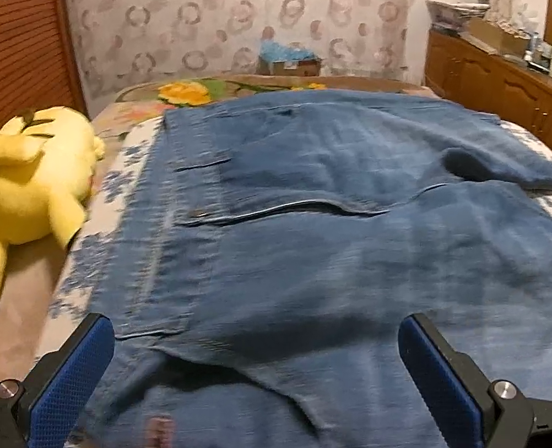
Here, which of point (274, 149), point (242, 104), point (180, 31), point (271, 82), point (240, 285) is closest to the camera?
point (240, 285)

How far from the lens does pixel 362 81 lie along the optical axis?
1492 mm

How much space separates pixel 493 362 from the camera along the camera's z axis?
0.17m

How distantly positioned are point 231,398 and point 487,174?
31.3 cm

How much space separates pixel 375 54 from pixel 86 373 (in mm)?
2349

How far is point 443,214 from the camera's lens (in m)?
0.22

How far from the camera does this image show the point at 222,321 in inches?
7.02

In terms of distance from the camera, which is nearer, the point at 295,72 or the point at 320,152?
the point at 320,152

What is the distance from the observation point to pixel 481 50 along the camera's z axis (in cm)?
151.3

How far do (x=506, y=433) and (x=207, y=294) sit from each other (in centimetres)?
17.2

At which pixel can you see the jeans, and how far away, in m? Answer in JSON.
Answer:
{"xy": [373, 250], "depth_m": 0.202}

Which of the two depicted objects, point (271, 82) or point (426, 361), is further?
point (271, 82)

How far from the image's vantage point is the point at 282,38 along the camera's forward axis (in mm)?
1907

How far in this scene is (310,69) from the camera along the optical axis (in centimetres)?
183.8

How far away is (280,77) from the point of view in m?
1.46

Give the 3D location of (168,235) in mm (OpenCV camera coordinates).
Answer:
(-83, 9, 257)

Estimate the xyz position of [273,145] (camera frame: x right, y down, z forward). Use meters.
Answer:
(-0.002, -0.085, 0.363)

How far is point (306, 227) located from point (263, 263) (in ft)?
0.15
